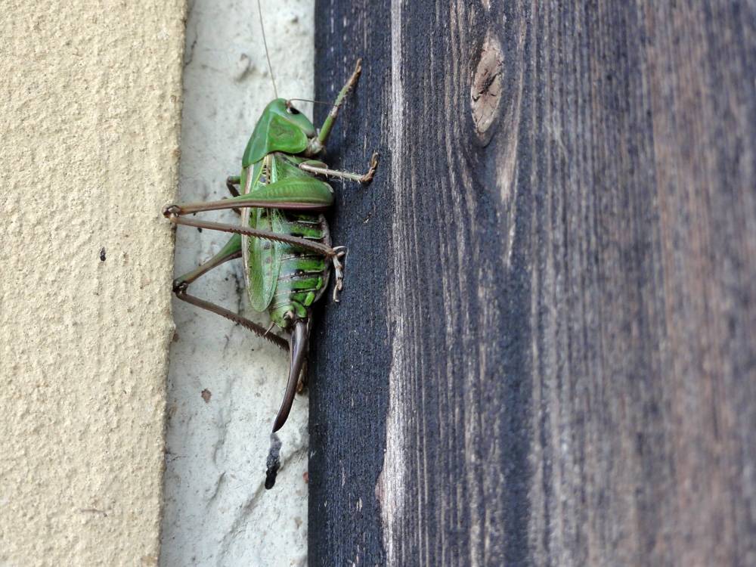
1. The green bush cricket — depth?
182 mm
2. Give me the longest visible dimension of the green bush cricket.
65 mm
